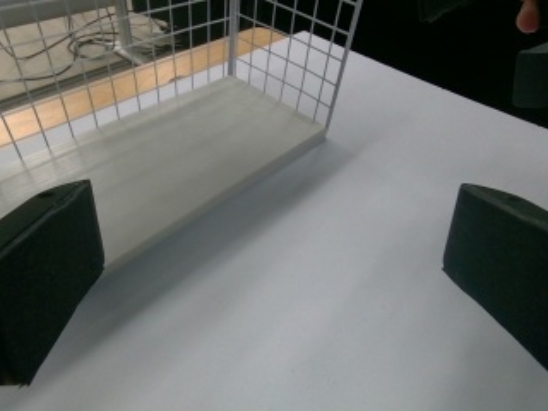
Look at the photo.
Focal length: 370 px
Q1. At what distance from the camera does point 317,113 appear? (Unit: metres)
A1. around 0.455 m

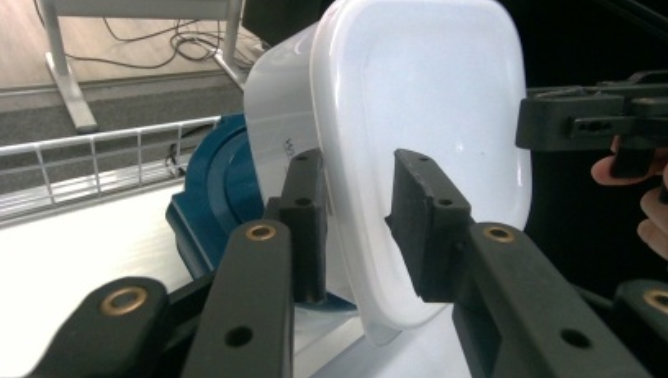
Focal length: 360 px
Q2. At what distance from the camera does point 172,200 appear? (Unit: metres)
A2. around 0.175 m

